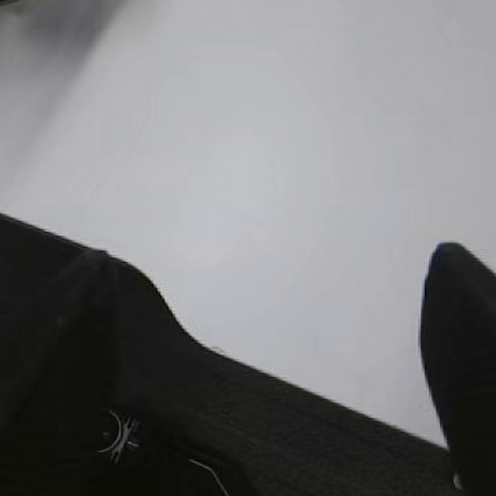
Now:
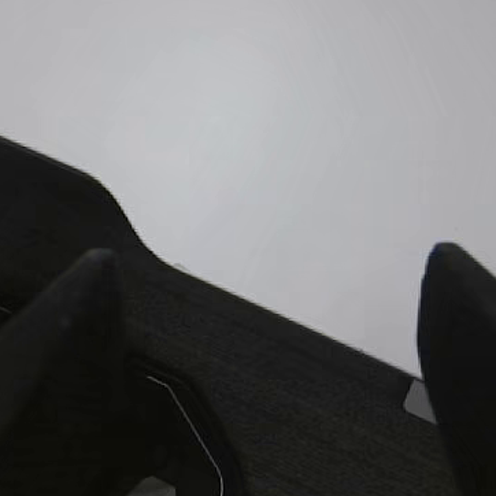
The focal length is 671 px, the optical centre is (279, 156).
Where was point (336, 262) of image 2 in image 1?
[366, 338]
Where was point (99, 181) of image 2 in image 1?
[139, 269]
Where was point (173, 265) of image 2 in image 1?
[209, 346]
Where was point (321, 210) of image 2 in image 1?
[349, 287]
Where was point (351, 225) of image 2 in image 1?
[379, 301]
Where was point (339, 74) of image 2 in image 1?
[359, 157]
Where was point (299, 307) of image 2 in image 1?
[333, 384]
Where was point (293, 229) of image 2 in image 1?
[324, 307]
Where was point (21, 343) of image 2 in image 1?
on the gripper
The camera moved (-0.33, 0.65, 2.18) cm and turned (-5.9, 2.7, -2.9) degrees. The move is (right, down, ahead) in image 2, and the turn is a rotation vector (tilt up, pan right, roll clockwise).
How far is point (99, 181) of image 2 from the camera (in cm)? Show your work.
Match in image 1: (139, 269)
Lens distortion: small
Corrected for the turn = (139, 269) rotated by (5.9, -2.7, 2.9) degrees = (104, 192)
Shift in y = 192 - 181 = 11 px
Pixels from centre = 192 - 156 = 36 px
Depth = (focal length × move down - pixels from centre × move ahead) / shift = (671 × 0.65 - 36 × 2.18) / 11 = (436.15 - 78.48) / 11 = 357.67 / 11 = 32.5 cm
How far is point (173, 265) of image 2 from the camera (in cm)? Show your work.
Match in image 1: (209, 346)
Lens distortion: small
Corrected for the turn = (209, 346) rotated by (5.9, -2.7, 2.9) degrees = (171, 270)
Shift in y = 270 - 265 = 5 px, too small to triangulate
Depth ≈ 30.7 cm
